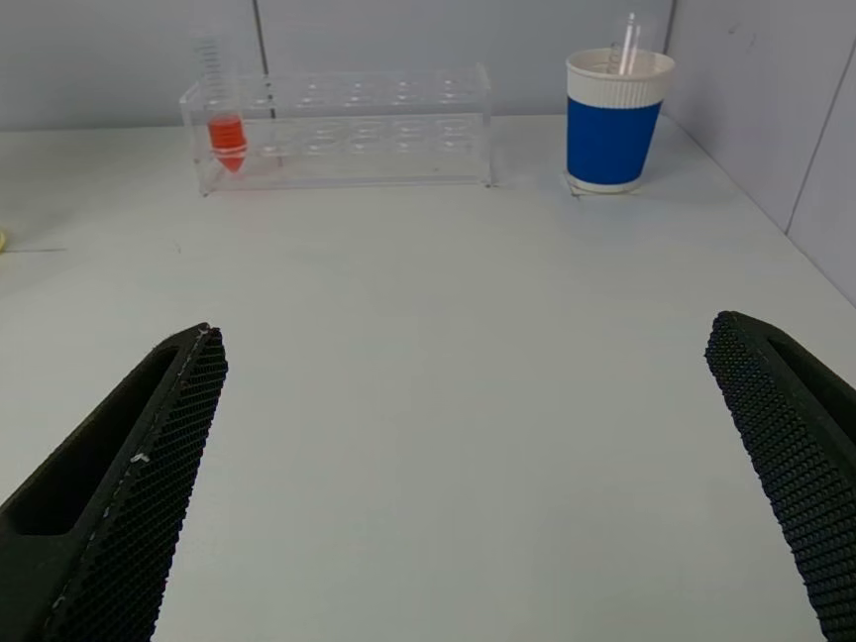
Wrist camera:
**Question:** Check whether the width of the blue-and-white paper cup is under 1 inch.
**Answer:** no

**Question:** What distance separates the blue-and-white paper cup from the camera? (Unit: inches) Tell me briefly.
**Answer:** Looks like 17.7 inches.

